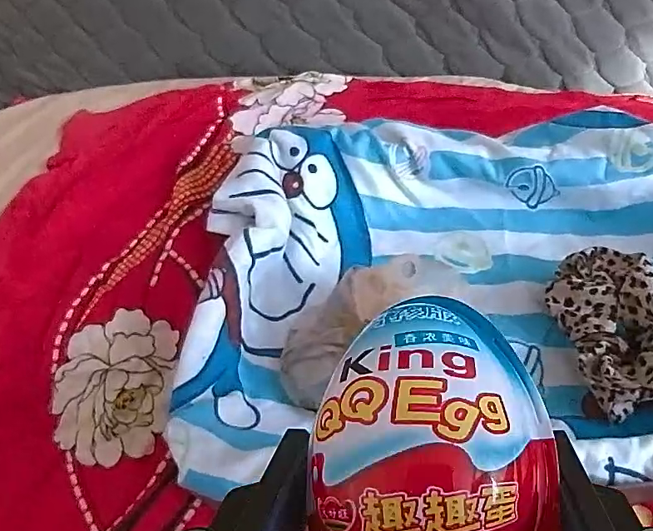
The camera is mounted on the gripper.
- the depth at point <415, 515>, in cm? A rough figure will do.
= 7
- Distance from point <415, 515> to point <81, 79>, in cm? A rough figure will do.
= 61
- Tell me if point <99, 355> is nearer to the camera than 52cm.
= yes
